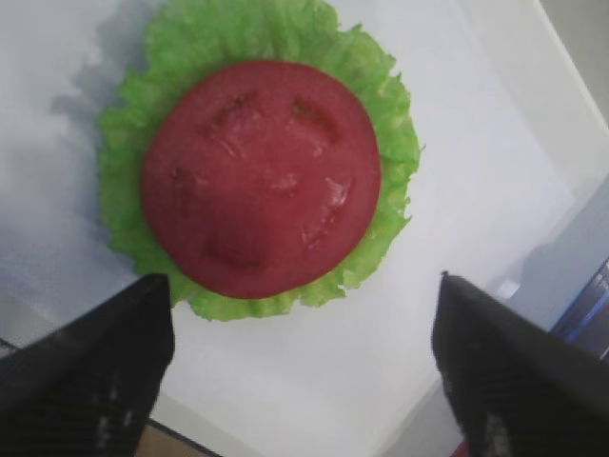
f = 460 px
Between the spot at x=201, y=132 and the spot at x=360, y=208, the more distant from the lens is the spot at x=360, y=208.
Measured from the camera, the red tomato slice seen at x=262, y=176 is 15 centimetres away.
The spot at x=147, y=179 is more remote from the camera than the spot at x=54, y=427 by 8 centimetres.
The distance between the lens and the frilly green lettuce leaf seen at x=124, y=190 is 15 centimetres.
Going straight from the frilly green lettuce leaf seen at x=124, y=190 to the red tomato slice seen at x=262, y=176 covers 4 centimetres.
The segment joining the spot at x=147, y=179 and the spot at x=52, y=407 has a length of 9 centimetres.
